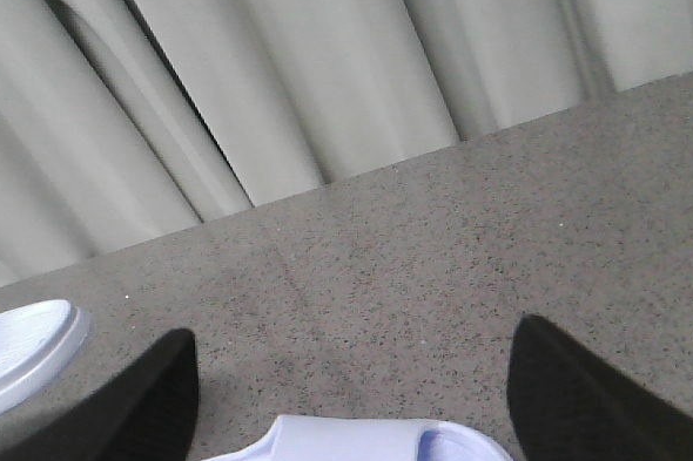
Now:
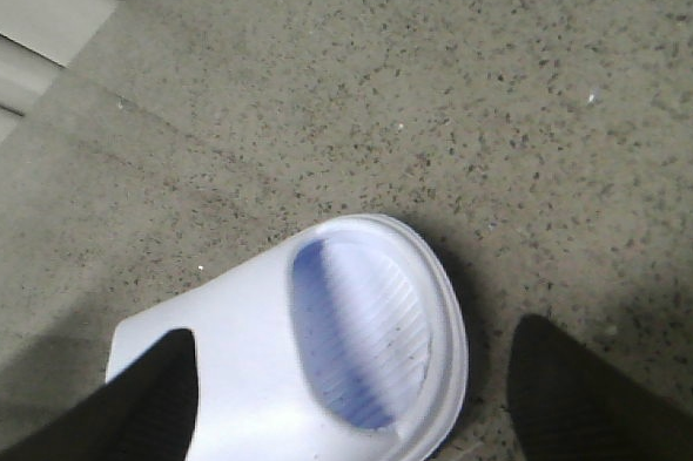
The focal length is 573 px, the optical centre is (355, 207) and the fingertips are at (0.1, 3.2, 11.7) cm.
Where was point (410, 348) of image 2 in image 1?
out of view
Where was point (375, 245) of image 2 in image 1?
[479, 454]
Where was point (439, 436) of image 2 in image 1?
out of view
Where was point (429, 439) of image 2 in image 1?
out of view
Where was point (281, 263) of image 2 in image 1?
[413, 433]
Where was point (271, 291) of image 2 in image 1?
[402, 448]
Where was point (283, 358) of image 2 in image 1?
out of view
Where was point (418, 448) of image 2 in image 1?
out of view
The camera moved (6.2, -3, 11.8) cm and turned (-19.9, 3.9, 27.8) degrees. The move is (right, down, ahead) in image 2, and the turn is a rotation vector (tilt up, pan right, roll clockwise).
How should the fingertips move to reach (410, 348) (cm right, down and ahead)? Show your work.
Same point in image 1: out of view, so can't triangulate
Estimated depth ≈ 18.1 cm
Right of the camera = (x - centre x) × depth / focal length = (410 - 355) × 18.1 / 573 = 1.7 cm
Down from the camera = (y - centre y) × depth / focal length = (348 - 207) × 18.1 / 573 = 4.5 cm
Offset = (right, down, depth) - fingertips = (1.7, 4.5, 18.1) - (0.1, 3.2, 11.7) = (1.6, 1.3, 6.4) cm
Between the fingers? no
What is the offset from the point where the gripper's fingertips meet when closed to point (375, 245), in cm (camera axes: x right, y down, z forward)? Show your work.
Same point in image 1: (479, 454)
Lens distortion: small
Without the rotation = (479, 454) rotated by (19.9, -3.9, -27.8) degrees = (481, 178)
Shift in x = 481 - 375 = 106 px
Pixels from centre = 481 - 355 = 126 px
Depth = (focal length × move right - pixels from centre × move ahead) / shift = (573 × 6.2 - 126 × 11.8) / 106 = (3552.6 - 1486.8) / 106 = 2065.8 / 106 = 19.5 cm
Right of the camera = (x - centre x) × depth / focal length = (375 - 355) × 19.5 / 573 = 0.7 cm
Down from the camera = (y - centre y) × depth / focal length = (245 - 207) × 19.5 / 573 = 1.3 cm
Offset = (right, down, depth) - fingertips = (0.7, 1.3, 19.5) - (0.1, 3.2, 11.7) = (0.6, -1.9, 7.8) cm
Between the fingers? no
